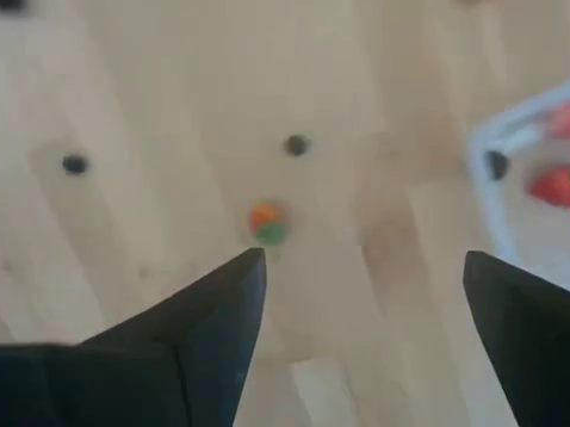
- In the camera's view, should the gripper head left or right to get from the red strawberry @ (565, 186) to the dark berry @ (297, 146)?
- Left.
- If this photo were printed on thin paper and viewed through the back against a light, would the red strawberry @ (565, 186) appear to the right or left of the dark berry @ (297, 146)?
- Left.
